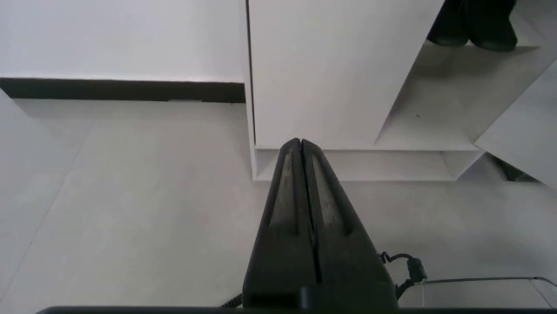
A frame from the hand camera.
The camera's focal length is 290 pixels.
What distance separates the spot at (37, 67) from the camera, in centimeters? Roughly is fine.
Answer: 52 cm
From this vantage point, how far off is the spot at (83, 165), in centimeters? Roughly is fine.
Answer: 49 cm
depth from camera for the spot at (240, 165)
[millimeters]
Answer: 512 mm
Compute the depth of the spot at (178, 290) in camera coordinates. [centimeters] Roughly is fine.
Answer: 39 cm
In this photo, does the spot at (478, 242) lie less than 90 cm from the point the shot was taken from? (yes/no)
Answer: yes
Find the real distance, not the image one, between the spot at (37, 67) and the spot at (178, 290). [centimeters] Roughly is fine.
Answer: 48 cm
